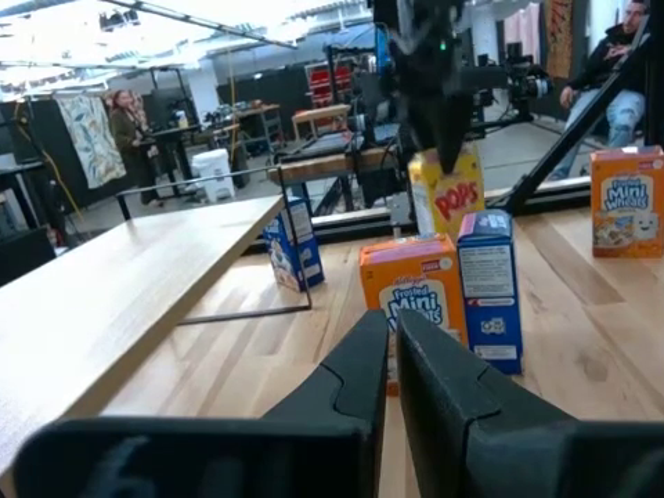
Q: Right or left: which direction should I push the yellow cereal box located at (448,194) to close its gap with the photo's centre line?
A: left
Q: Should a rope on the yellow cereal box located at (448,194) be pulled leftwards to centre it in the frame?
A: yes
Q: If this photo were rotated 360 degrees, which side would the blue box located at (487,270) be on, left or right?
A: right
Q: Relative to the blue box located at (487,270), is steering to the left a move toward or away from it?
A: away from
